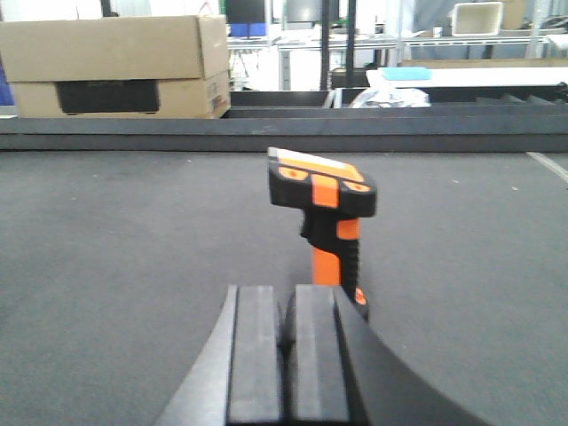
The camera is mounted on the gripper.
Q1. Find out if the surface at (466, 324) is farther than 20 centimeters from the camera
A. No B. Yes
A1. B

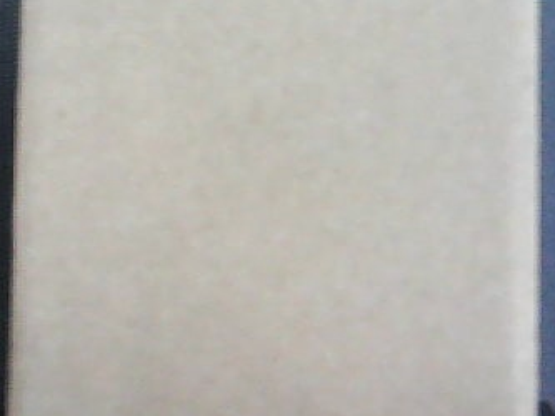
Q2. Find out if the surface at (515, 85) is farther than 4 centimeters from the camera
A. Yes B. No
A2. A

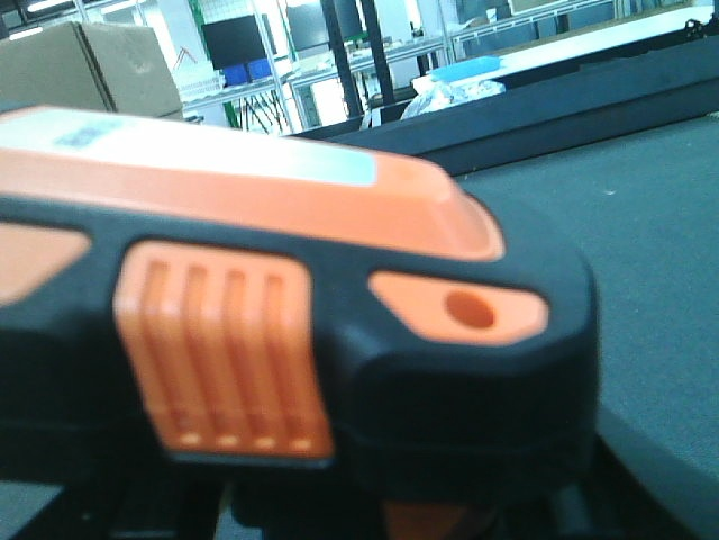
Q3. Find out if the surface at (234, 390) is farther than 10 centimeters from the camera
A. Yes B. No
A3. B

